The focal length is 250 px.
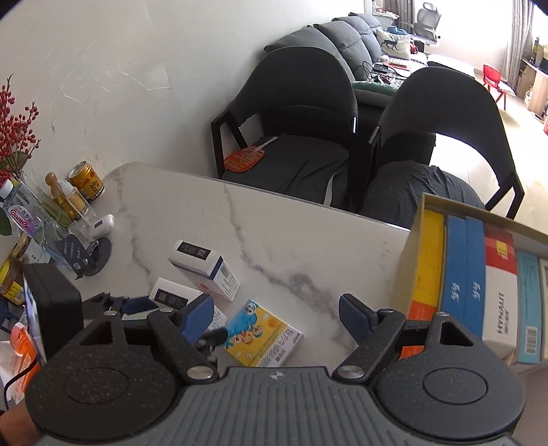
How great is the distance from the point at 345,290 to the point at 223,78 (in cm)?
88.8

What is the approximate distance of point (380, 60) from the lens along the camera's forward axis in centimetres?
169.7

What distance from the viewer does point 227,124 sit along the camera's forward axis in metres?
0.904

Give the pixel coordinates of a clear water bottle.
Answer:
(30,219)

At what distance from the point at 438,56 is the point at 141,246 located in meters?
3.425

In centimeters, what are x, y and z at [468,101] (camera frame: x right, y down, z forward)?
(61.3, -43.6, 55.6)

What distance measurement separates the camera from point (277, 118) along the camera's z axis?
3.456ft

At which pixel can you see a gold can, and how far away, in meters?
[85,180], 0.458 meters

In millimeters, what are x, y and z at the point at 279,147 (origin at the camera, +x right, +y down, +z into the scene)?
(14, -369, 1000)

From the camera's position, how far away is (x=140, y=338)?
78mm

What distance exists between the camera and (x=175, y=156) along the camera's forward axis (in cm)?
76.9

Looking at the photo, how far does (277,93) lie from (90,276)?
2.944 ft

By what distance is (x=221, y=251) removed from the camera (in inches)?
14.51

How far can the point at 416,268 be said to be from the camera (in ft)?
0.610

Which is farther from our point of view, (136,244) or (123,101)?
(123,101)

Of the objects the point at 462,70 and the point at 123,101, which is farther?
the point at 462,70

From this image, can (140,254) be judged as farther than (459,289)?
Yes

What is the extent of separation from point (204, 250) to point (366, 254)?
0.686ft

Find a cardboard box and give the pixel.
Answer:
(407, 268)

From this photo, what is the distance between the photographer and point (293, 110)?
982 millimetres
